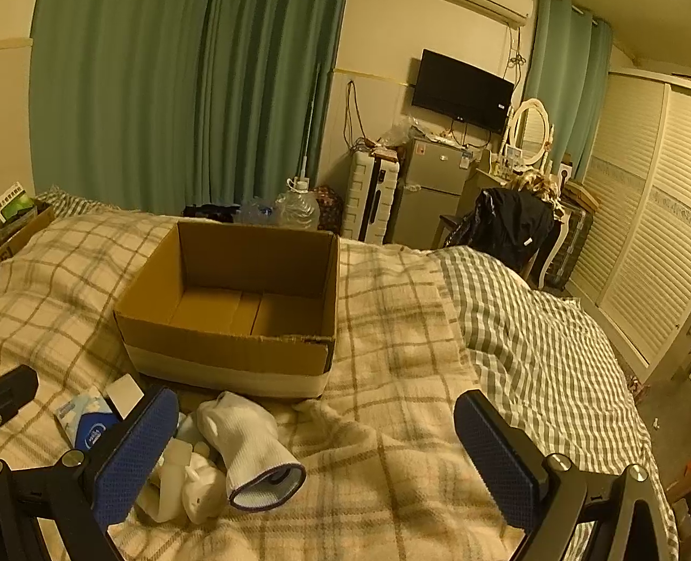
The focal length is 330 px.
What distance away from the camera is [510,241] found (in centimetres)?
132.5

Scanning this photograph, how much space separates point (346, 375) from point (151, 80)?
174.7 cm

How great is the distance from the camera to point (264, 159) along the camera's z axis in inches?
88.00

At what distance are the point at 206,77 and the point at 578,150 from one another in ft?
9.648

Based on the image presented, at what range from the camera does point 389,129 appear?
83.84 inches

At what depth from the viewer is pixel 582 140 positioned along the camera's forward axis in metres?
2.075

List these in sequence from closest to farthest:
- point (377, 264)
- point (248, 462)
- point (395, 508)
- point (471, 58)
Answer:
1. point (395, 508)
2. point (248, 462)
3. point (377, 264)
4. point (471, 58)

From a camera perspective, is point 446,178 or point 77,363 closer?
point 77,363

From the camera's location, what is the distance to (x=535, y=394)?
14.89 inches

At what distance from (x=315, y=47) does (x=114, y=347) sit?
7.578 ft

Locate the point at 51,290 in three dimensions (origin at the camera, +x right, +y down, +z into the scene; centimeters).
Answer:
(-38.1, 0.9, 30.6)

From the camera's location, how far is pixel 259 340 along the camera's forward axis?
0.273 metres

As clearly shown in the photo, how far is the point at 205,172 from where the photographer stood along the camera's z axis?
86.99 inches

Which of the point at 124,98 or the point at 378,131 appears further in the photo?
the point at 378,131

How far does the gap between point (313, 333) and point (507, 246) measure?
1.212m

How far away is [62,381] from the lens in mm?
234

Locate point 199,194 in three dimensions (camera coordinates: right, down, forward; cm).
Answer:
(-108.5, -65.7, 227.3)

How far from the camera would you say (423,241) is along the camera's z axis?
7.086ft

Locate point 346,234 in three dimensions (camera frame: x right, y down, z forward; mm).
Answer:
(10, -295, 2106)

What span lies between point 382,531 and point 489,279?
402 mm

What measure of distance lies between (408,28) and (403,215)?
4.476 ft

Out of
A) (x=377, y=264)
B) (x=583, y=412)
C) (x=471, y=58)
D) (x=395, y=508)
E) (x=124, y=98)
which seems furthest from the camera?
(x=471, y=58)
